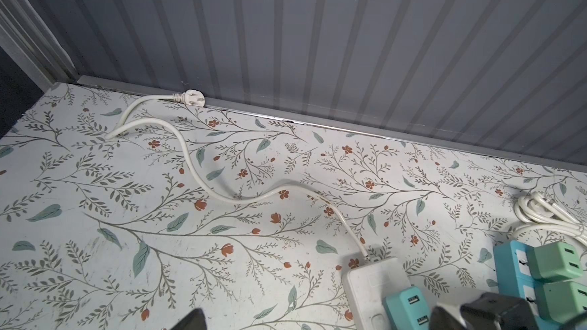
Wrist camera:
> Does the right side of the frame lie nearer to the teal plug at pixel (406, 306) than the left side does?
yes
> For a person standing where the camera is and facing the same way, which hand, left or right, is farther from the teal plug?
left
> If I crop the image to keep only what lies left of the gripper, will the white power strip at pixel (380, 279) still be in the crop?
no
